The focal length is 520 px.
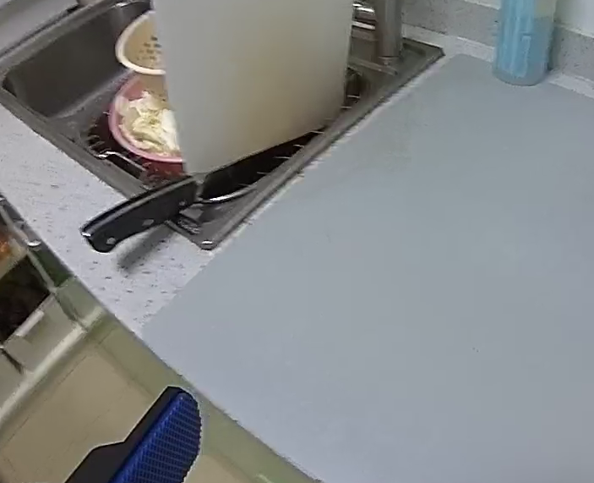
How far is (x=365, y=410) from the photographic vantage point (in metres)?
0.32

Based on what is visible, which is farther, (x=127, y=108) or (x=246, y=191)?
(x=127, y=108)

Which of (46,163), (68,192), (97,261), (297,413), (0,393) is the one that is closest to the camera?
(297,413)

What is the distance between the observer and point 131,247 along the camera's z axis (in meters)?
0.46

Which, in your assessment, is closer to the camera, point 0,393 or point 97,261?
point 97,261

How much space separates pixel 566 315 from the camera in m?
0.34

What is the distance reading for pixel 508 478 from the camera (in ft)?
0.90

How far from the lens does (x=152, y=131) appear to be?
0.59 meters

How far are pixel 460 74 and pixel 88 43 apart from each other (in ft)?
2.43

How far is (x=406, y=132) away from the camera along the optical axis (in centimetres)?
51.2

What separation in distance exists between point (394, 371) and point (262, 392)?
0.09m

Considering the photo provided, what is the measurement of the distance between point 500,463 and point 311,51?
16.16 inches

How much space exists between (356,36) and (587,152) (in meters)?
0.36

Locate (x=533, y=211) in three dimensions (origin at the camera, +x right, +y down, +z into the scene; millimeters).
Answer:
(202, -26, 415)

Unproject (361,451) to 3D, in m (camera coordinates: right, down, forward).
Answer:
(0.036, 0.131, 0.305)

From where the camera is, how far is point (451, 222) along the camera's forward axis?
421mm

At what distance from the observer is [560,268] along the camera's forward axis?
1.216 ft
